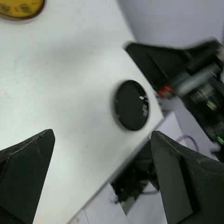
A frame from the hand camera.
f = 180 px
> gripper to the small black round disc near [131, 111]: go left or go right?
right
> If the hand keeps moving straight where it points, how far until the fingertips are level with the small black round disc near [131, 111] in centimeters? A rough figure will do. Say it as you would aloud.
twenty-seven centimetres
